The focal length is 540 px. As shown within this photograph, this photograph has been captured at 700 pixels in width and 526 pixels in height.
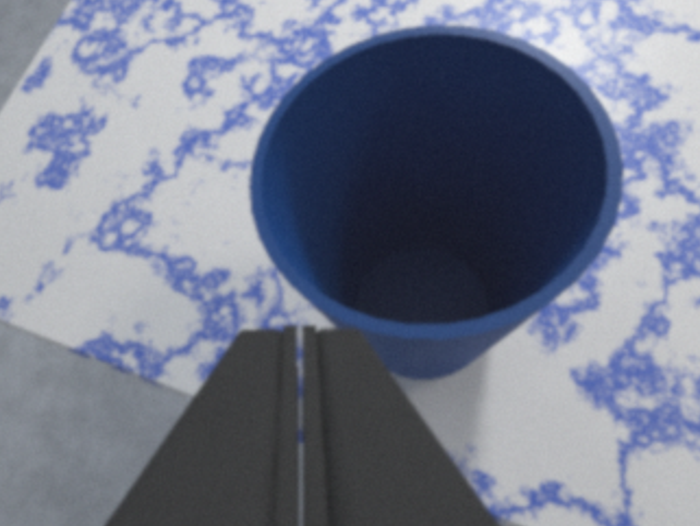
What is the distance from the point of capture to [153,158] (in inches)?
10.72

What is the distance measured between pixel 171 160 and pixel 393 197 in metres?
0.132

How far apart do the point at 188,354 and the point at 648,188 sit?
0.672 ft

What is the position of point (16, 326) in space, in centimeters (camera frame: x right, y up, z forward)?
(-16.1, -3.0, 24.4)

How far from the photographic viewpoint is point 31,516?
1061mm

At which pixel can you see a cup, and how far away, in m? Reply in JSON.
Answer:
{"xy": [435, 190], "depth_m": 0.196}

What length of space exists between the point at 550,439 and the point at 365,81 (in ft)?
0.465

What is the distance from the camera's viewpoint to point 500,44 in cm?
13.7

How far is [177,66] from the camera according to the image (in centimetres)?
29.5

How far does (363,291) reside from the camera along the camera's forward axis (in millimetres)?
227

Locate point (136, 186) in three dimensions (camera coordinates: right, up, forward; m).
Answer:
(-0.110, 0.039, 0.267)

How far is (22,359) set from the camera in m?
1.202

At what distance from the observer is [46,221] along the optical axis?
0.265 metres

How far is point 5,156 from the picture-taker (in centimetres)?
28.5
